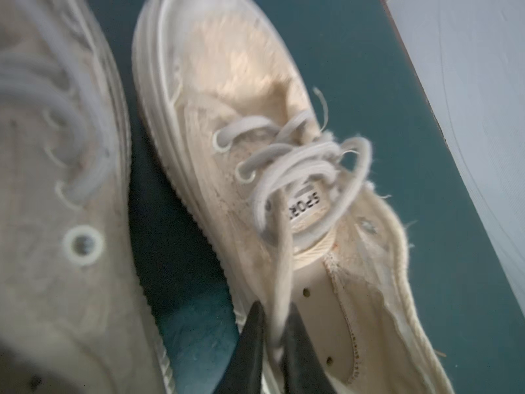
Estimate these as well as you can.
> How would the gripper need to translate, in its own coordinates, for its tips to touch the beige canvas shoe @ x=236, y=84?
left: 2.3 cm / up: 8.3 cm / forward: 7.5 cm
